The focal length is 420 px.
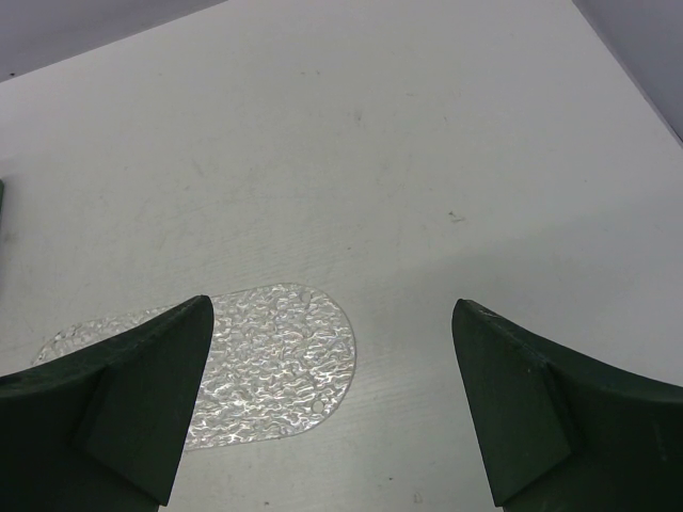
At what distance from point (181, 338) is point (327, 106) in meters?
0.339

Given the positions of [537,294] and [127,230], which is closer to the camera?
[537,294]

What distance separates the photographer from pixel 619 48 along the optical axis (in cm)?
37.5

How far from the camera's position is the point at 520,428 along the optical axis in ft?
0.310

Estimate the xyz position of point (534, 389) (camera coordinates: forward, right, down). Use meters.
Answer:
(0.088, 0.041, 0.029)

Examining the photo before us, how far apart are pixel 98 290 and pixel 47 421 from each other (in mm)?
361

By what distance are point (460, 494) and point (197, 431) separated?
189 mm

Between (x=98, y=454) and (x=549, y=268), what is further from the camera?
(x=549, y=268)

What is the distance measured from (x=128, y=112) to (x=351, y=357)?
0.376 metres

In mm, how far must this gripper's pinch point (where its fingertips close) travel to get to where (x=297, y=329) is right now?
184

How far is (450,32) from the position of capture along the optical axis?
41.7 cm

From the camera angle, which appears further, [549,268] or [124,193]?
[124,193]

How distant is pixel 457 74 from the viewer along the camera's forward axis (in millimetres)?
394

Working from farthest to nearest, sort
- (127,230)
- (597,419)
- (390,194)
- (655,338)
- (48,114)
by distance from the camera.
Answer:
(48,114)
(127,230)
(390,194)
(655,338)
(597,419)

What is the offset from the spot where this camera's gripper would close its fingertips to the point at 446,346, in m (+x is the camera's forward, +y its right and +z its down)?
(0.150, 0.079, 0.046)

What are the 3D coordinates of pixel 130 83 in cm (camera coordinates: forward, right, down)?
(48.8, -24.5, -20.1)

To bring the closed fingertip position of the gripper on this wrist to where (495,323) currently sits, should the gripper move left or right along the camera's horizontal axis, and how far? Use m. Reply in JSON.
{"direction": "right", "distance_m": 0.046}

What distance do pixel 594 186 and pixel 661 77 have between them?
0.424 ft

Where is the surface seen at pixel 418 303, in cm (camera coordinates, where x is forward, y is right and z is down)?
(31.5, 6.0, 3.7)

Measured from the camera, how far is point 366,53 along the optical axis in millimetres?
428

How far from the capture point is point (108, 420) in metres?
0.081

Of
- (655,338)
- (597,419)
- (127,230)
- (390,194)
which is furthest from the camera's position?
(127,230)

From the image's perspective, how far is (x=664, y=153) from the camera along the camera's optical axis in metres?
0.322

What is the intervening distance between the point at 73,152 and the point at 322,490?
434 mm

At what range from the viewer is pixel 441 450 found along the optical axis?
27.4 centimetres

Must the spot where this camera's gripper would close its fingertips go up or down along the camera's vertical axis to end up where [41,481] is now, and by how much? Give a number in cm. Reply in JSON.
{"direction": "down", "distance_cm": 1.7}

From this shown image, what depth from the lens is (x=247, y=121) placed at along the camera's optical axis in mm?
426
